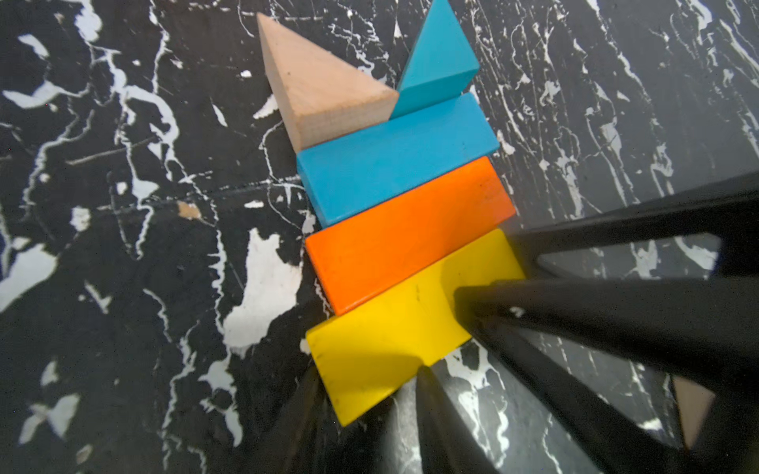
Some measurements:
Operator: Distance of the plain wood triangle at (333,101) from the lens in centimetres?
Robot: 8 centimetres
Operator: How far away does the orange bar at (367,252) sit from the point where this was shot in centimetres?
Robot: 9 centimetres
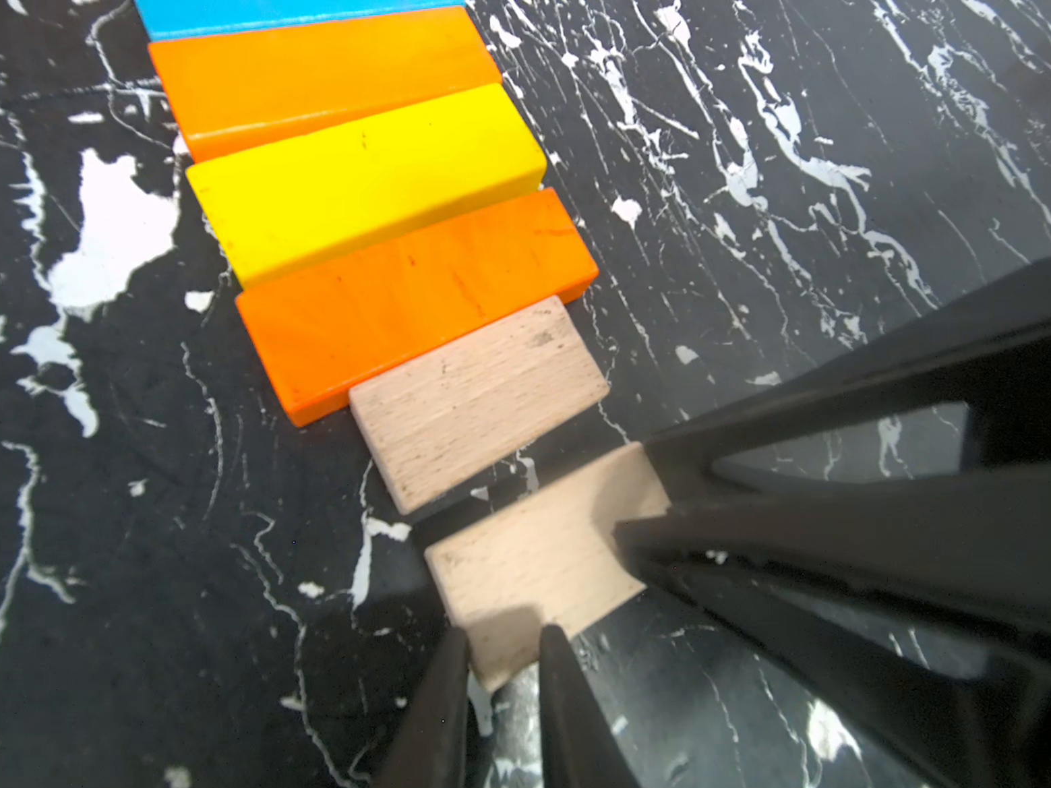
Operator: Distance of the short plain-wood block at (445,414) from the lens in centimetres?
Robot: 10 centimetres
